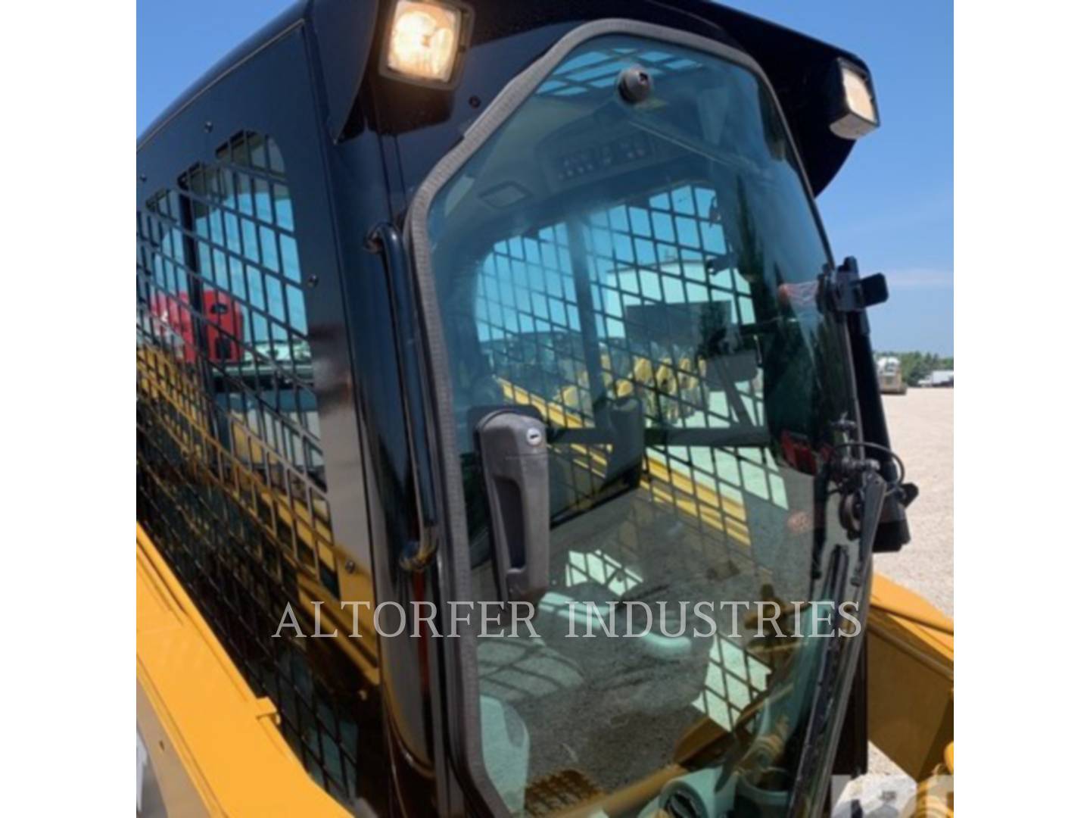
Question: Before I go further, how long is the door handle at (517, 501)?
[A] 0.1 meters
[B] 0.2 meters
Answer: [B]

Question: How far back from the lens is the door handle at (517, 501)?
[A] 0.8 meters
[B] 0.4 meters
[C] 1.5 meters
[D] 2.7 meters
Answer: [C]

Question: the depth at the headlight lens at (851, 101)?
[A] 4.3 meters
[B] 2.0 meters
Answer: [B]

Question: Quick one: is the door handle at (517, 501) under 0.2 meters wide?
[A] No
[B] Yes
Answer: [B]

